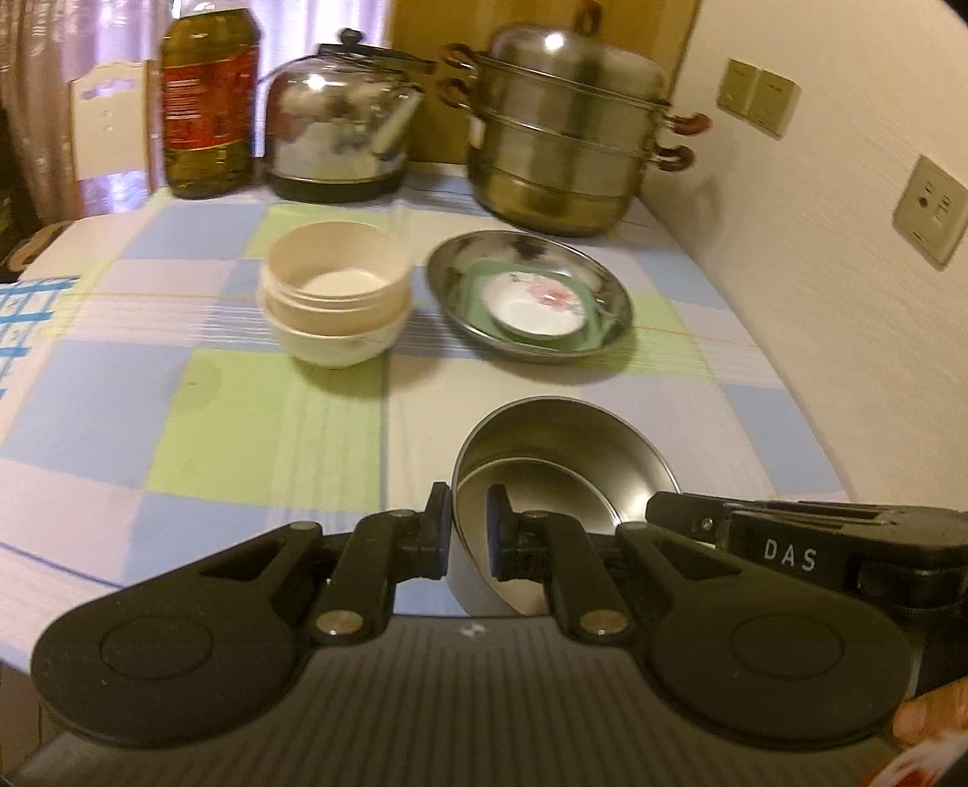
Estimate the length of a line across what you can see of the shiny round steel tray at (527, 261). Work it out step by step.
Actual size ≈ 20.9 cm
Edge pixels: (426, 264), (628, 330)
Size in pixels = √((628 - 426)² + (330 - 264)²) = 213 px
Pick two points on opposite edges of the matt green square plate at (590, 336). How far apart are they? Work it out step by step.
Actual size ≈ 15.4 cm
Edge pixels: (463, 293), (611, 321)
Size in pixels = √((611 - 463)² + (321 - 293)²) = 151 px
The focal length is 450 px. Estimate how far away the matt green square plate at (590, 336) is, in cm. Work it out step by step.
Distance from the camera = focal length × actual size / size in pixels = 450 × 15.4 / 151 = 45.9 cm
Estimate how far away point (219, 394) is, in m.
0.326
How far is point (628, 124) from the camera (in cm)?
47.3
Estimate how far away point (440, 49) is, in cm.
53.2
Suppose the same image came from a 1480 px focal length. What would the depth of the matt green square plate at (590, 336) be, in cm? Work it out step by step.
Distance from the camera = focal length × actual size / size in pixels = 1480 × 15.4 / 151 = 150.9 cm
